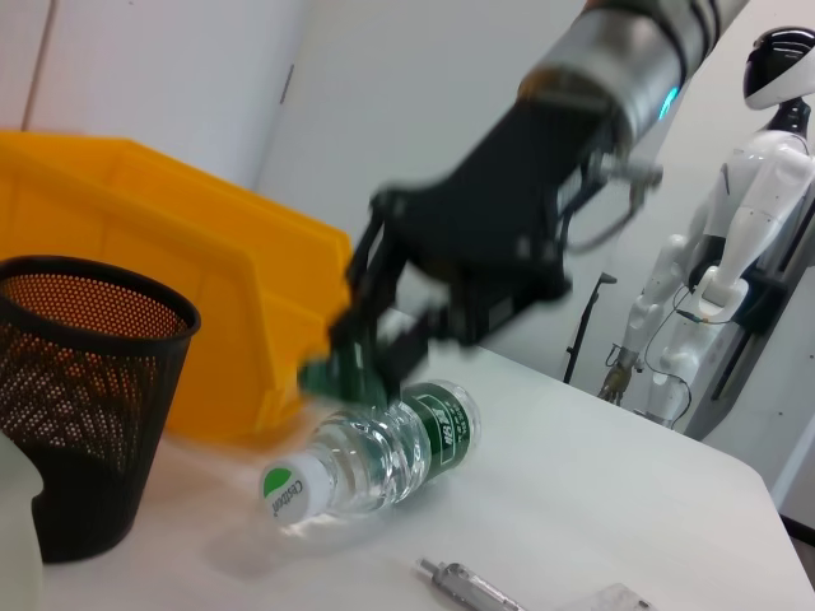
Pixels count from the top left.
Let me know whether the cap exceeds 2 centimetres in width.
Yes
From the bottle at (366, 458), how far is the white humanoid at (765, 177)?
162.7 centimetres
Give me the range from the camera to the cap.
36.5 centimetres
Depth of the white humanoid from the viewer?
174.4 centimetres
